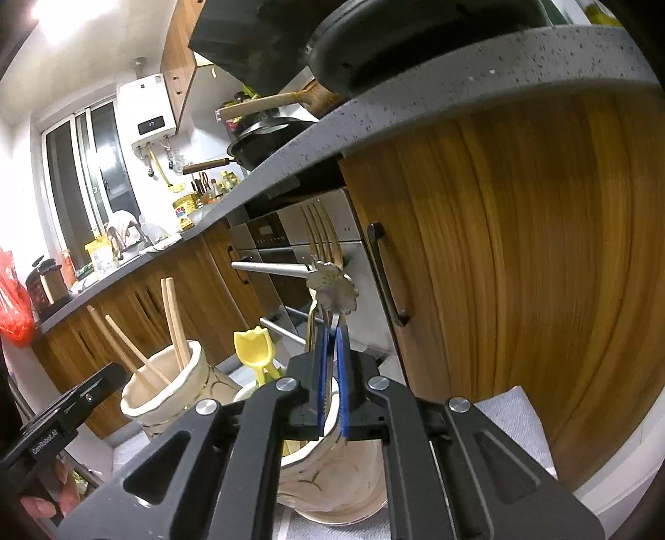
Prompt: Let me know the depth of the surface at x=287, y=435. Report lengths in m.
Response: The camera is 0.066 m from the surface at x=287, y=435.

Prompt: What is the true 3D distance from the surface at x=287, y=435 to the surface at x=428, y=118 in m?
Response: roughly 0.231 m

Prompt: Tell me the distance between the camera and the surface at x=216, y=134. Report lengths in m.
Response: 1.396 m, roughly.

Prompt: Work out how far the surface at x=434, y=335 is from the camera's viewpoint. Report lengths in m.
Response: Estimated at 0.322 m.

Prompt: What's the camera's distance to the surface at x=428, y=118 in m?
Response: Around 0.176 m.

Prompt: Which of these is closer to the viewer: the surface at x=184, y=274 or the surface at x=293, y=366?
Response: The surface at x=293, y=366, I think.

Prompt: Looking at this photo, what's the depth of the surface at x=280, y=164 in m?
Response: Its depth is about 0.344 m.

